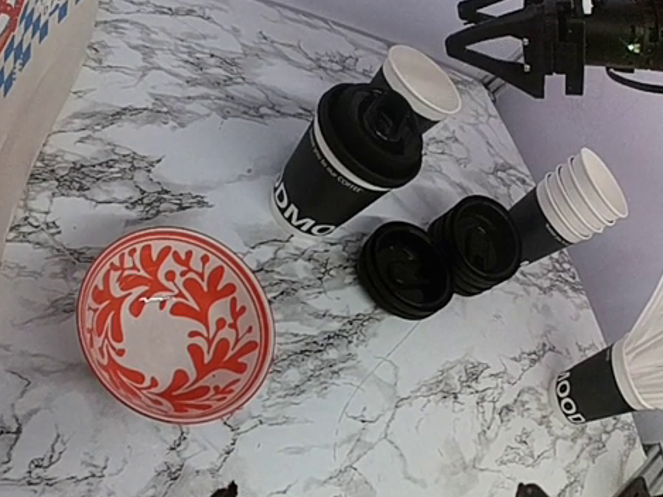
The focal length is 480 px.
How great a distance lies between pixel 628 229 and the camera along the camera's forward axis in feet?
2.168

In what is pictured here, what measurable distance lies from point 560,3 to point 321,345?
0.305m

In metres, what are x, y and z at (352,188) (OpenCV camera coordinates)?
(0.015, -0.042, 0.333)

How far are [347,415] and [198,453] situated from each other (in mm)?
118

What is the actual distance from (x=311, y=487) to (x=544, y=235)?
0.360 metres

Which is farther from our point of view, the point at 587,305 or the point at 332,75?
the point at 587,305

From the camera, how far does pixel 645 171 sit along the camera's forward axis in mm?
636

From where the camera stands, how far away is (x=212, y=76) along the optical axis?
44.0 cm

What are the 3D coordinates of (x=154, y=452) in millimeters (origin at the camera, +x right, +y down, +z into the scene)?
(-109, 122, 259)

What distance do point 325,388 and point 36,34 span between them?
303 millimetres

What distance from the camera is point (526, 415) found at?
447 mm

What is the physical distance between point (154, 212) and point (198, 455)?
175 mm

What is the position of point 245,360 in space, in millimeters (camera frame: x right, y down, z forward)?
(-52, 67, 278)

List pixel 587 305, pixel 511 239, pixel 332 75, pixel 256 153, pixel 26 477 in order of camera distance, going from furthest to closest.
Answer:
pixel 587 305 → pixel 332 75 → pixel 511 239 → pixel 256 153 → pixel 26 477

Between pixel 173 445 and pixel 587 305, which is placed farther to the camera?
pixel 587 305

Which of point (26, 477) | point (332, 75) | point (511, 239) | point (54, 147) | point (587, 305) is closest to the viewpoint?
point (26, 477)

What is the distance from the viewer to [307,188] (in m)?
0.353

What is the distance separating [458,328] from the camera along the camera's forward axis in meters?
0.455

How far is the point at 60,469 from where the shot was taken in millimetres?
223

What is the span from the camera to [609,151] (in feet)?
2.257

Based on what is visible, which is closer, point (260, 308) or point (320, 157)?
point (260, 308)

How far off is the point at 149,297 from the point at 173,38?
289 mm

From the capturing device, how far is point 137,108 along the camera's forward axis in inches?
14.76
